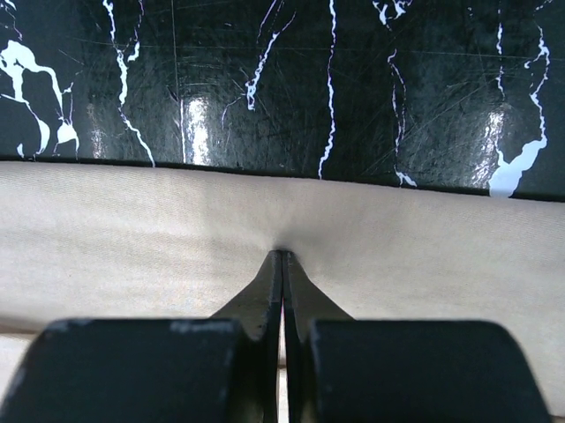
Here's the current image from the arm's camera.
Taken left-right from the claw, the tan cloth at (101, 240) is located 0.082 m to the left.
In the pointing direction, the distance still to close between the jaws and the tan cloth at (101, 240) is 0.011 m.
